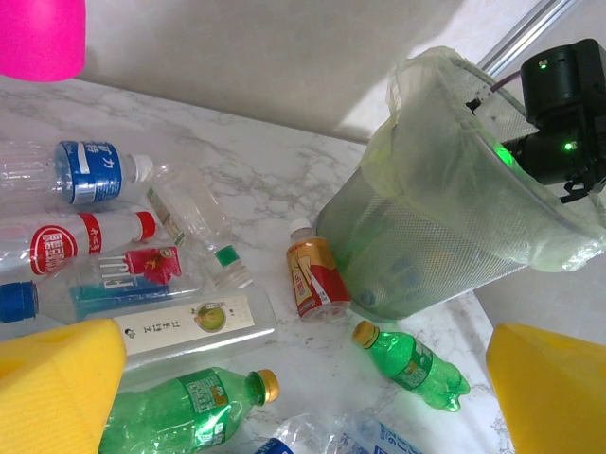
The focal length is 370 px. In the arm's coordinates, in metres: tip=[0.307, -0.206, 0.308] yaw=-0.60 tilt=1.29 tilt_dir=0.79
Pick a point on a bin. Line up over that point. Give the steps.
Bin: at (425, 246)
Where the gripper would land: below the picture
Offset right in the picture ≈ 0.233 m
Offset up in the picture ≈ 0.212 m
Picture right, in the arm's axes = (cos(yaw), sin(yaw)) = (cos(-0.60), sin(-0.60)) = (0.825, -0.565)
Picture up, in the arm's axes = (-sin(yaw), cos(yaw)) = (0.565, 0.825)
Move = offset right · picture right + offset up · picture up = 0.233 · (0.825, -0.565) + 0.212 · (0.565, 0.825) = (0.312, 0.043) m
Goal = tip + move = (0.307, -0.206) + (0.312, 0.043) = (0.619, -0.163) m
Distance to move = √(0.312² + 0.043²) = 0.315 m
Lined up already (within 0.02 m)? 0.315 ≥ 0.02, so no
